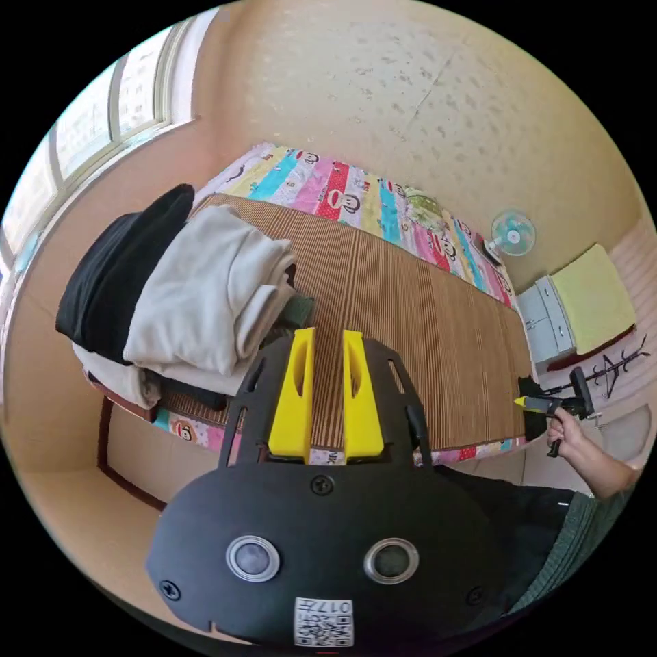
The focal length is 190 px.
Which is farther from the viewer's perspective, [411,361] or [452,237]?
[452,237]

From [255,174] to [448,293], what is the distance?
47.13 inches

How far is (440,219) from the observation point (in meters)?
1.09

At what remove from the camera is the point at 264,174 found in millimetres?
801

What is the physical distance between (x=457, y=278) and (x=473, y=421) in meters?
0.74

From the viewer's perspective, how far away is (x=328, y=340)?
563mm

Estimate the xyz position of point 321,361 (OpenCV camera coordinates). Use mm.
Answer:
(-25, 70, 529)

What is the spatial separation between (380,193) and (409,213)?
0.24 metres

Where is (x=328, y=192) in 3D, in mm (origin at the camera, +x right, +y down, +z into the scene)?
(-12, -770, 876)

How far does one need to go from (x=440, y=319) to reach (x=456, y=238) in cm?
87.2

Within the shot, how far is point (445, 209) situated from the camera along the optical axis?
4.229 ft

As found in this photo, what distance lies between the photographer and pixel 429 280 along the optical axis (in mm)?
823

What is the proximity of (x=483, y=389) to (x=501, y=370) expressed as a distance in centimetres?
22.9

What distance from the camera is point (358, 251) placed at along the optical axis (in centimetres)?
74.9

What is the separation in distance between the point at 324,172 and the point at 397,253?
75.5 centimetres

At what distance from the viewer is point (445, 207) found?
1270 mm

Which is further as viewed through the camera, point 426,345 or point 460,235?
point 460,235

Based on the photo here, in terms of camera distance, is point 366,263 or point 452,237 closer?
point 366,263

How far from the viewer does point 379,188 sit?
3.531 feet

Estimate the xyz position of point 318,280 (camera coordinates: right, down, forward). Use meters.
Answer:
(-0.042, -0.186, 0.635)

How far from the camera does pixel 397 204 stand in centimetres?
104.7
